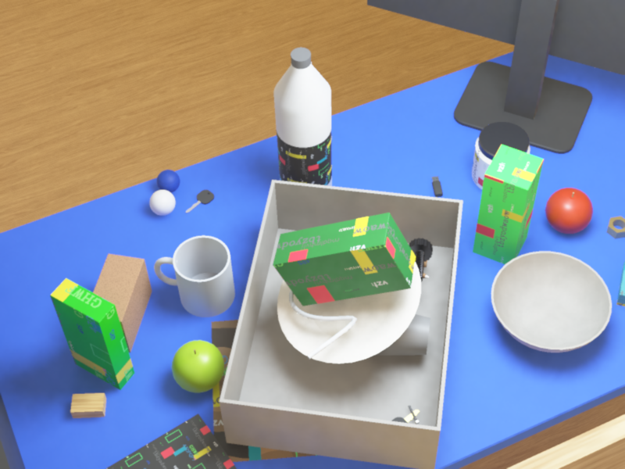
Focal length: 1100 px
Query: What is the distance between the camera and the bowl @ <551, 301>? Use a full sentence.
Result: The photo places the bowl @ <551, 301> at a depth of 1.72 m.
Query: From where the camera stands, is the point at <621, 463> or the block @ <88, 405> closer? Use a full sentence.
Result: In the depth comparison of the point at <621, 463> and the block @ <88, 405>, the closer one is the point at <621, 463>.
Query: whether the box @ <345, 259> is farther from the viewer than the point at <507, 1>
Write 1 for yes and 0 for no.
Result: 0
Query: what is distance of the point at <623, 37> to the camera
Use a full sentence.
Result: The point at <623, 37> has a depth from the camera of 1.77 m.
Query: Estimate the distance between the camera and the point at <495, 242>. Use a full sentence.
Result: In this image, the depth of the point at <495, 242> is roughly 1.74 m.
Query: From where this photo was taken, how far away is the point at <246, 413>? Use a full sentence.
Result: Along the camera's viewing axis, the point at <246, 413> is 1.51 m out.
